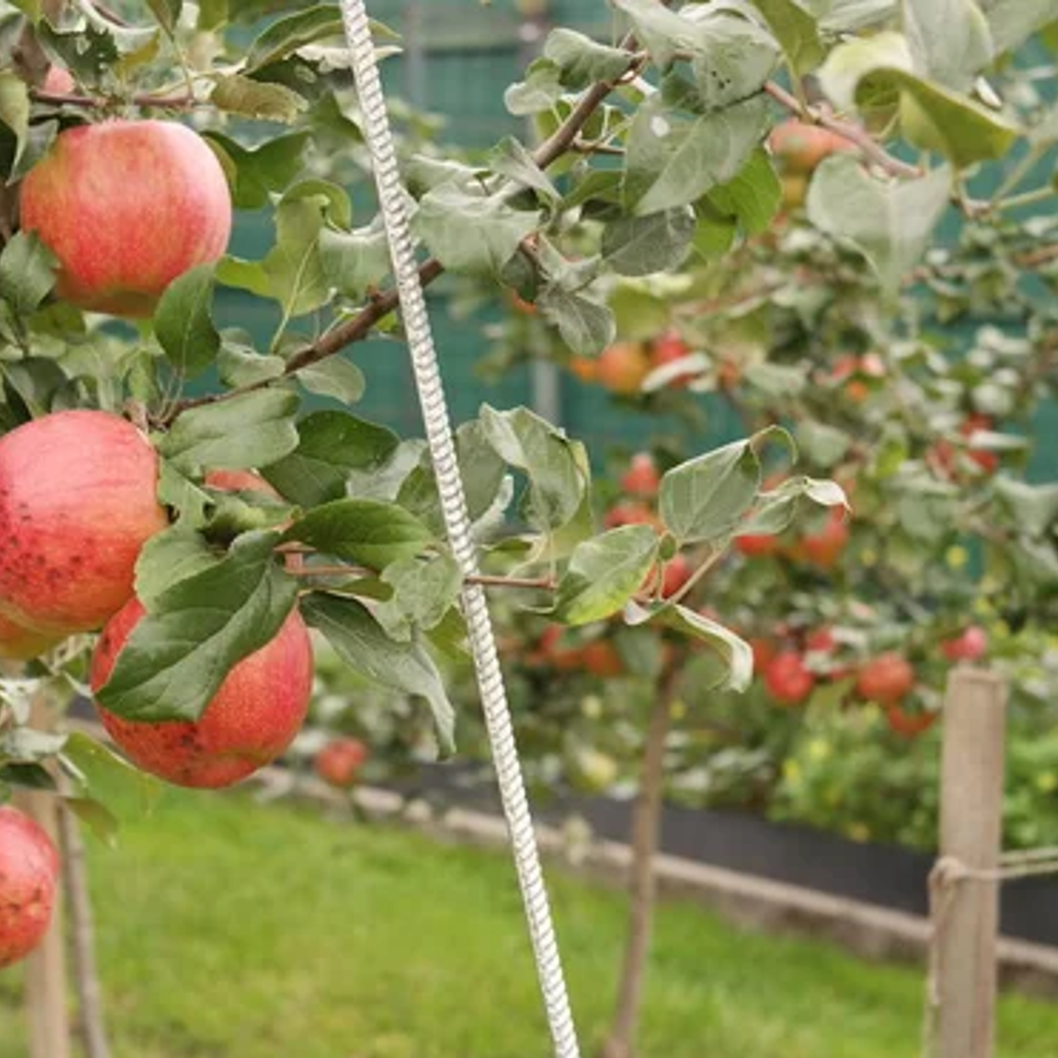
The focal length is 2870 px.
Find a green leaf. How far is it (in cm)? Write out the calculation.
Position in the image: (201, 634)
Edges: (118, 714), (280, 540)
Apparent span = sqrt((280 - 118)^2 + (714 - 540)^2) = 238 px
Real span: about 8.2 cm
Depth = focal length * real span / apparent span = 2870 * 8.2 / 238 = 98.9 cm
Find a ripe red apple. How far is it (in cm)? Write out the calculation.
Position in the image: (226, 717)
Edges: (104, 725), (309, 697)
Apparent span = sqrt((309 - 104)^2 + (725 - 697)^2) = 207 px
Real span: about 7.7 cm
Depth = focal length * real span / apparent span = 2870 * 7.7 / 207 = 106.8 cm
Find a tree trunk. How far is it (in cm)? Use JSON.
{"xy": [643, 879], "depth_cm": 246.4}
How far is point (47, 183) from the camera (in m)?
1.149
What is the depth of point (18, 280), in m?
1.134
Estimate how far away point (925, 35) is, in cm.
86.6
